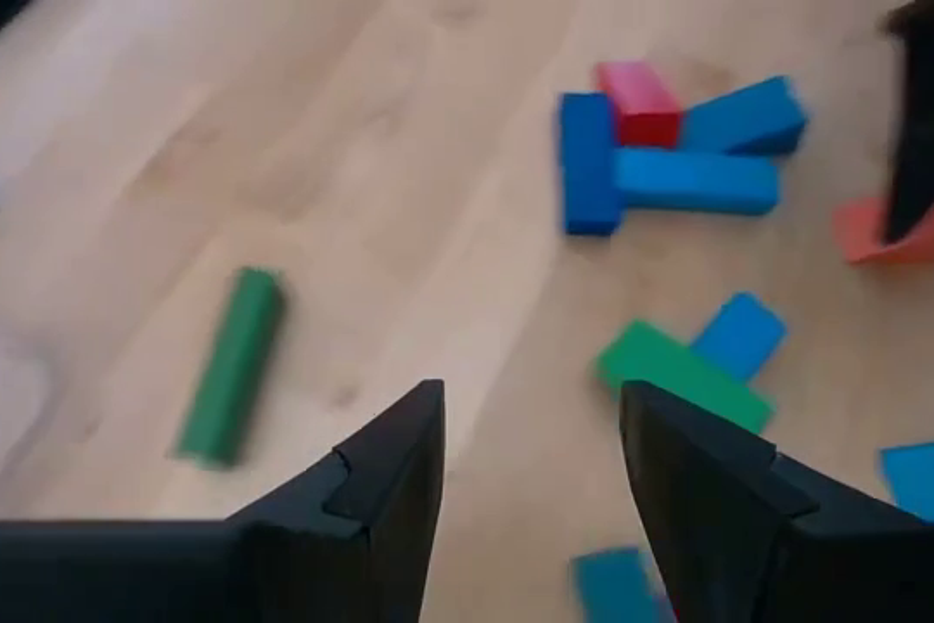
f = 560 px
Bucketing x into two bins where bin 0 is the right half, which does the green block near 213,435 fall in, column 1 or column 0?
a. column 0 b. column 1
b. column 1

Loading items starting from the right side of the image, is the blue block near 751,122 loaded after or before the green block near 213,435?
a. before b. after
a. before

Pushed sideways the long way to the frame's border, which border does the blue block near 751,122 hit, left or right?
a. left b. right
a. left

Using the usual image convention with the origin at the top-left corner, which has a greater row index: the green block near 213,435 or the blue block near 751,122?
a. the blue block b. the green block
b. the green block

